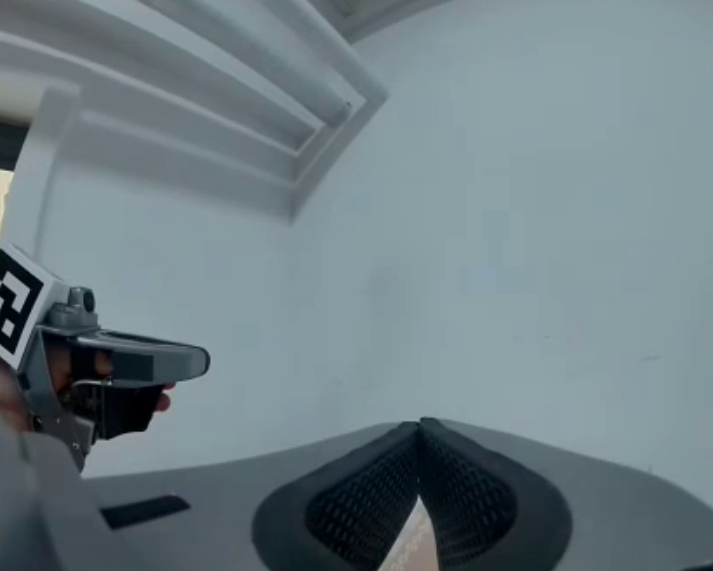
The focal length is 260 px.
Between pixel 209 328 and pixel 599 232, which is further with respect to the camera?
pixel 209 328

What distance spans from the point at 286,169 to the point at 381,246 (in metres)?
0.67

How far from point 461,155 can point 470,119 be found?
139mm

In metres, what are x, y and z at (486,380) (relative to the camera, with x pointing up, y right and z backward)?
(-0.269, 0.350, -0.644)

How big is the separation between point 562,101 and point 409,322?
84.6 cm

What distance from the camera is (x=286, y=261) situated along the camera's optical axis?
1.18 m

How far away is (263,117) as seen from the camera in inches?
41.57

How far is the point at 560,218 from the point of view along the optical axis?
0.54m

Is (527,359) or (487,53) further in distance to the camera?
(487,53)

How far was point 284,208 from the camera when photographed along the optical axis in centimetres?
120.6

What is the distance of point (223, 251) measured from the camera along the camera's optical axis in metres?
0.97

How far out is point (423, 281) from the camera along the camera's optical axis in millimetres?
793

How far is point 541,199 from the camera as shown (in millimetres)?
577

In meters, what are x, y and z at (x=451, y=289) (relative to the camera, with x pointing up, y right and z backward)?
(-0.013, 0.274, -0.733)

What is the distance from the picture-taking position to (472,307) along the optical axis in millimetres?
689

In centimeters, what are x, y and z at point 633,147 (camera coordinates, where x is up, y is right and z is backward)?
(39.0, 71.2, -40.6)

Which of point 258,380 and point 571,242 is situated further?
point 258,380

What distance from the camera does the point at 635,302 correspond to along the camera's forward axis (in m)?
0.41

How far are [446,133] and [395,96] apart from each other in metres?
0.32

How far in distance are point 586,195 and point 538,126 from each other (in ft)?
0.86

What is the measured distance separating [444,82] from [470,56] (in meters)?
0.15
